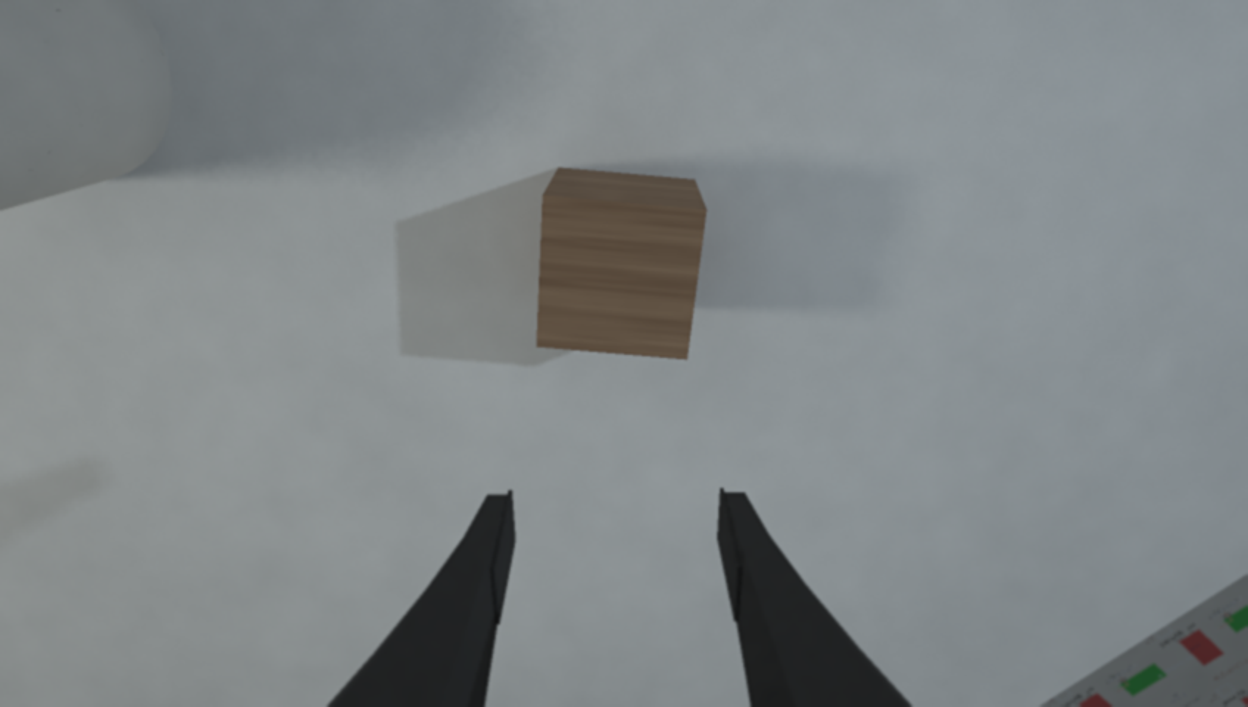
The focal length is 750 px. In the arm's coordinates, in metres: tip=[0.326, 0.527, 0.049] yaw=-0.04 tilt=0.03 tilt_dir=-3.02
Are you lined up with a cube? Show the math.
Cube: at (618, 262)
Spot straight below the gripper: (625, 290)
Gap right in the picture: about -0.002 m
Gap up in the picture: about 0.009 m
Picture right, in the arm's axes = (cos(yaw), sin(yaw)) = (cos(-0.04), sin(-0.04)) = (0.999, -0.040)
Picture up, in the arm's axes = (-sin(yaw), cos(yaw)) = (0.040, 0.999)
Move = gap right * picture right + gap up * picture up = -0.002 * (0.999, -0.040) + 0.009 * (0.040, 0.999) = (-0.002, 0.009) m
Target = tip + move = (0.326, 0.527) + (-0.002, 0.009) = (0.324, 0.536) m
Distance to move = sqrt((-0.002)^2 + 0.009^2) = 0.009 m
Lined up (within 0.02 m)? 0.009 < 0.02, so yes
